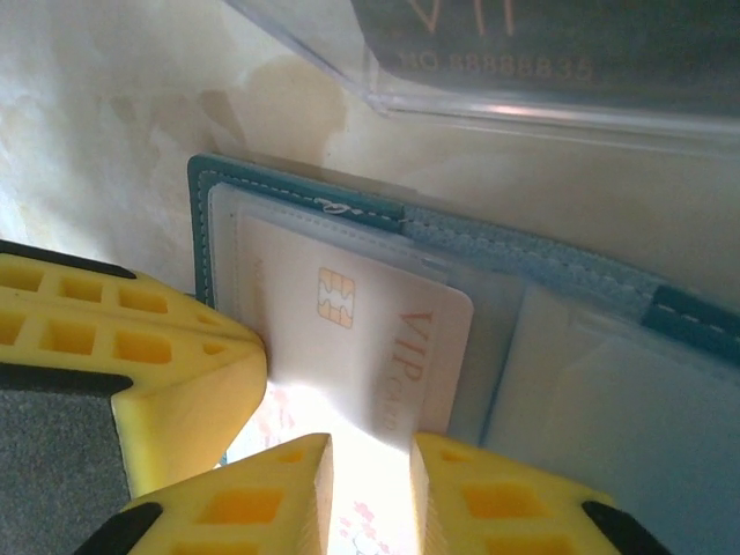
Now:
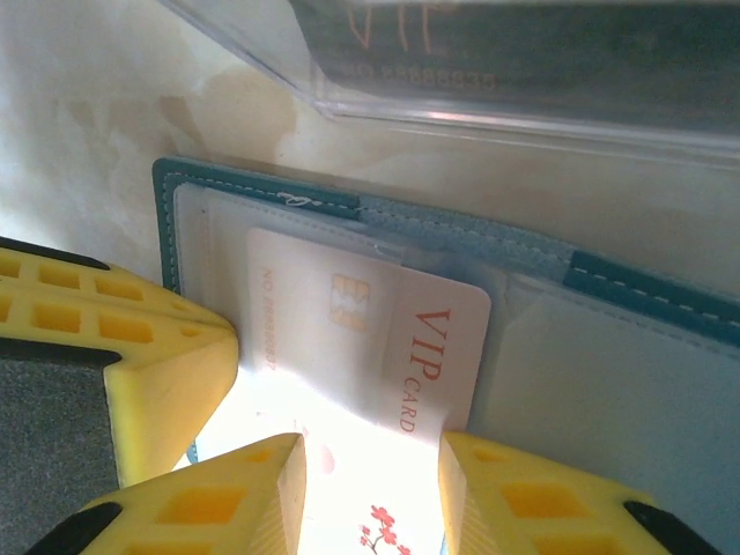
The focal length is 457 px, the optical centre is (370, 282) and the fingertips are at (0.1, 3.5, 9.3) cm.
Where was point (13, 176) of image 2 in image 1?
[58, 174]
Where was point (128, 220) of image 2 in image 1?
[169, 220]
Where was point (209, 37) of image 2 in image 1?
[254, 24]
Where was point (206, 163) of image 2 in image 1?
[243, 162]
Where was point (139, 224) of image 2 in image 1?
[179, 225]
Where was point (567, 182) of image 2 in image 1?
[667, 191]
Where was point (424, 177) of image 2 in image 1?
[490, 182]
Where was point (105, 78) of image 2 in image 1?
[147, 72]
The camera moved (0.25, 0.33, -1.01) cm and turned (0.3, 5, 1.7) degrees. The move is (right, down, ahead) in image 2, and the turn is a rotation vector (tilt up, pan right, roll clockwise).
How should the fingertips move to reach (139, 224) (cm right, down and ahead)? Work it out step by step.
In image 1: (179, 225)
Lens distortion: small, but there's too little parallax to triangulate reliably
Depth ≈ 12.9 cm
Right of the camera = (x - centre x) × depth / focal length = (139 - 370) × 12.9 / 457 = -6.5 cm
Down from the camera = (y - centre y) × depth / focal length = (224 - 282) × 12.9 / 457 = -1.6 cm
Offset = (right, down, depth) - fingertips = (-6.5, -1.6, 12.9) - (0.1, 3.5, 9.3) = (-6.6, -5.1, 3.6) cm
Between the fingers? no
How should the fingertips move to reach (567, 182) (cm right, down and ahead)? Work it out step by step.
In image 1: (667, 191)
Lens distortion: small
Without the rotation = (667, 191) rotated by (-0.3, -5, -1.7) degrees = (610, 190)
Disparity in x = 610 - 567 = 43 px
Pixels from centre = 610 - 370 = 240 px
Depth = (focal length × move right - pixels from centre × move ahead) / disparity = (457 × 0.25 - 240 × (-1.01)) / 43 = (114.25 - (-242.4)) / 43 = 356.65 / 43 = 8.3 cm
Right of the camera = (x - centre x) × depth / focal length = (567 - 370) × 8.3 / 457 = 3.6 cm
Down from the camera = (y - centre y) × depth / focal length = (182 - 282) × 8.3 / 457 = -1.8 cm
Offset = (right, down, depth) - fingertips = (3.6, -1.8, 8.3) - (0.1, 3.5, 9.3) = (3.5, -5.3, -1.0) cm
Between the fingers? no
